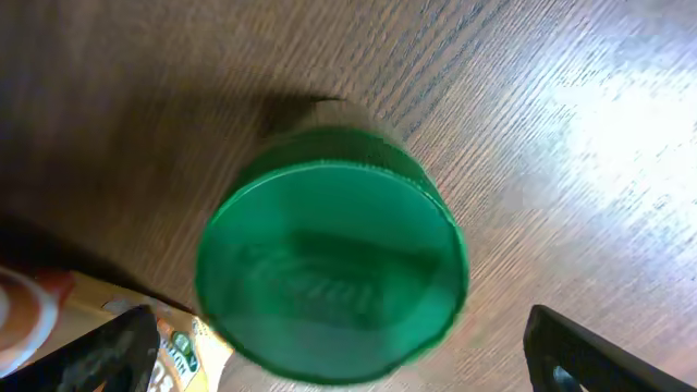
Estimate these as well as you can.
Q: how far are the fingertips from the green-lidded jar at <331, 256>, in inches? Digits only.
1.0
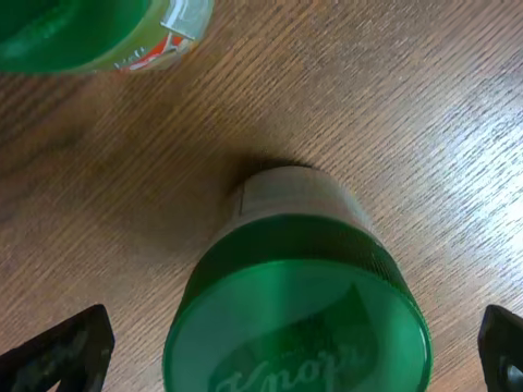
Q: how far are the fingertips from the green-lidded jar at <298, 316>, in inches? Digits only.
0.7
